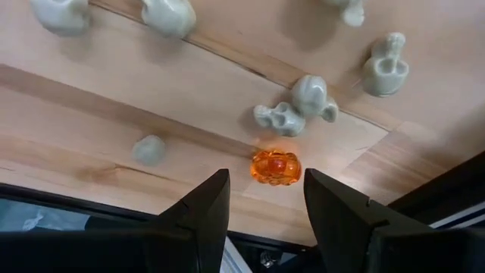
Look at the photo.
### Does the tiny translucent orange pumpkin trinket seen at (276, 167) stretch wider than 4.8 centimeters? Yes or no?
no

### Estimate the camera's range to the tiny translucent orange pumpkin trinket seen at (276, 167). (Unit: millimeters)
Maybe 108 millimeters.

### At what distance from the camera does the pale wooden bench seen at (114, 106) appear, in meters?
It's 0.097 meters away.

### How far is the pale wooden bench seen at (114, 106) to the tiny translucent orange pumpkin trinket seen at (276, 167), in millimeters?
About 72 millimeters apart.

